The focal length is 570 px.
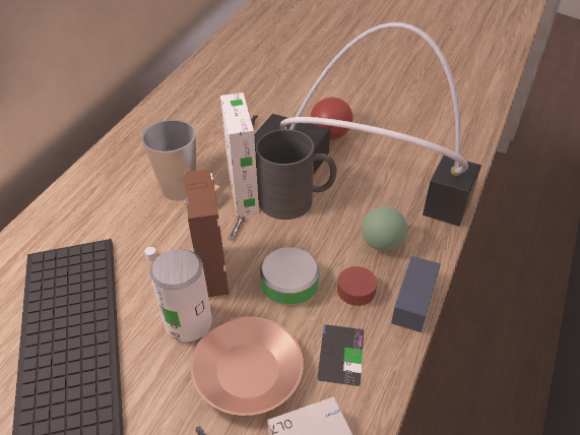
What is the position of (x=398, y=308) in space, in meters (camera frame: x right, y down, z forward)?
(0.141, 0.119, 0.756)

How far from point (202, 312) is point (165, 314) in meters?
0.048

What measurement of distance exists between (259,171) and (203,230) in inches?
7.77

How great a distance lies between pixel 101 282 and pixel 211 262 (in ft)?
0.588

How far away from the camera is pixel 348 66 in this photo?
4.140 ft

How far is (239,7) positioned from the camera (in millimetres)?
1557

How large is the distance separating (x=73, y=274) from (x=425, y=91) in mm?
768

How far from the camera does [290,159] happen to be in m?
0.949

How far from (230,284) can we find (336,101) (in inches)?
15.97

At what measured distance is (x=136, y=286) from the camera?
2.725 ft

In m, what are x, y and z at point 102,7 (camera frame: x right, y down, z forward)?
(-0.351, -0.391, 1.063)

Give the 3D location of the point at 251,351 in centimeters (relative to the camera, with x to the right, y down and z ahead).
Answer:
(-5.1, 17.6, 74.7)

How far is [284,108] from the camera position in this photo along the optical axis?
3.785 ft

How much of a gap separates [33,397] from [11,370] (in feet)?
0.235

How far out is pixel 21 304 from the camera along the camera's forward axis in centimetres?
80.7

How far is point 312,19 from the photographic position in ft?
4.662

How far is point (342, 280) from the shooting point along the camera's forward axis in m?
0.810

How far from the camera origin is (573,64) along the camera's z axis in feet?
8.348
